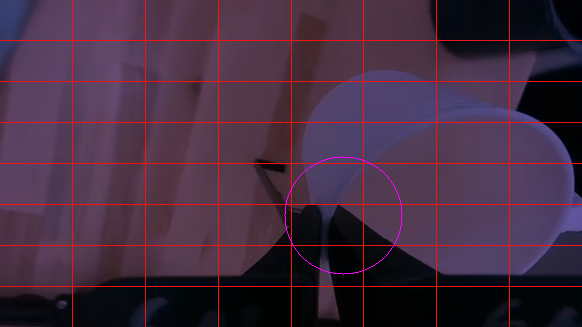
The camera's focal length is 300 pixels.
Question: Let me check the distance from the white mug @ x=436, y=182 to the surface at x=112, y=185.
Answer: 33.9 centimeters

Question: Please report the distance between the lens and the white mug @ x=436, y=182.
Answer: 14.7 centimeters

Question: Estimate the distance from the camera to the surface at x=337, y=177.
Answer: 9.8 centimeters

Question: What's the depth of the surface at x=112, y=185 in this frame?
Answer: 33.7 centimeters

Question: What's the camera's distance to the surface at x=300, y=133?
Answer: 38.8 centimeters

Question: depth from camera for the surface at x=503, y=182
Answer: 13.2 centimeters

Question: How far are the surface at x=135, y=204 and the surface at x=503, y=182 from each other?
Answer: 35.8 centimeters

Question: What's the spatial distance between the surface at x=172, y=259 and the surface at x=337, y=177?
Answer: 34.2 centimeters

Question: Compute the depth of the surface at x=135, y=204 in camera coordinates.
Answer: 34.7 centimeters

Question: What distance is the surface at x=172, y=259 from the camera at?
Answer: 37.2 centimeters

